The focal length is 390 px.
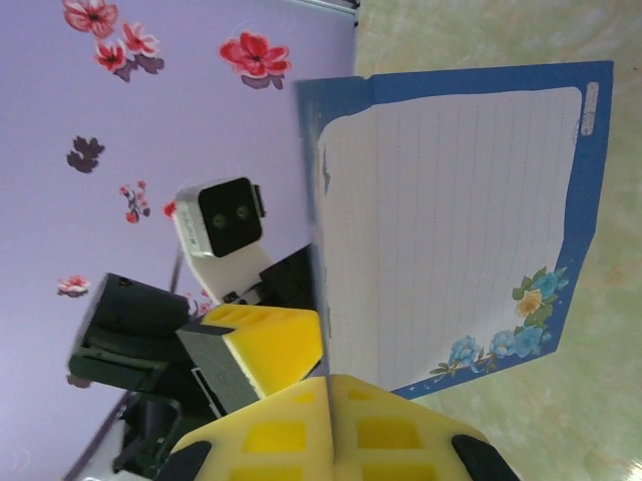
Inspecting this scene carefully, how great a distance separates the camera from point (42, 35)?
0.548 m

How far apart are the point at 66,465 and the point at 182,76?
2.255 ft

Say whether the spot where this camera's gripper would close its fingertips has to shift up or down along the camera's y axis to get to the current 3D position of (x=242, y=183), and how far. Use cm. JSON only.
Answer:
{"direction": "up", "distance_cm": 7.1}

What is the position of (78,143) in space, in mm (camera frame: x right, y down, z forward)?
(-372, -148, 588)

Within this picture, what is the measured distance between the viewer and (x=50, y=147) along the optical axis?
57.6cm

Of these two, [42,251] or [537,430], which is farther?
[42,251]

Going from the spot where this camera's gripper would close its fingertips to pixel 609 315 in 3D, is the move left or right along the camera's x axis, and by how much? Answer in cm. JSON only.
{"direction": "right", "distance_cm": 18.9}

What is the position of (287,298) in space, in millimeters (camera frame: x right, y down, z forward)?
(-23, 35, 243)

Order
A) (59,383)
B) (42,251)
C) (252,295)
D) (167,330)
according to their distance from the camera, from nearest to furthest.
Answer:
(252,295)
(167,330)
(42,251)
(59,383)

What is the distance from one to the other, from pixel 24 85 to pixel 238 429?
2.246ft

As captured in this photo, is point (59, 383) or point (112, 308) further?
point (59, 383)

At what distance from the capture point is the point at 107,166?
1.993 feet

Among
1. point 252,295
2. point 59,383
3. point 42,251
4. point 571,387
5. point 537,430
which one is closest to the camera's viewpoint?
point 252,295

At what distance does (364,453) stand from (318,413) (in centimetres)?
1.4

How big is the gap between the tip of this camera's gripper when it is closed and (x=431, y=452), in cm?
3.7

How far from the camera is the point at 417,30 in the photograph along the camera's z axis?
0.463m

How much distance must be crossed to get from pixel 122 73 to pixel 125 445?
53.1cm

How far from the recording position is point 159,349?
256 mm

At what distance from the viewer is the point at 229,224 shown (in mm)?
227

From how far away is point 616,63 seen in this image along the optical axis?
25.7 centimetres

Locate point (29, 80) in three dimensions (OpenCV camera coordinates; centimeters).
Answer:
(-42.0, -23.0, 55.2)

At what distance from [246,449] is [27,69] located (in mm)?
691

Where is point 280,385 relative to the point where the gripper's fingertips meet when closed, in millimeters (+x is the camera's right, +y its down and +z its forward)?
(-19, 20, 60)

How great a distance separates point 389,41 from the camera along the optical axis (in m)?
0.524

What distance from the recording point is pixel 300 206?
28.90 inches

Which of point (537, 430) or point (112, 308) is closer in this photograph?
point (112, 308)

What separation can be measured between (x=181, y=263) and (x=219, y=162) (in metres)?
0.185
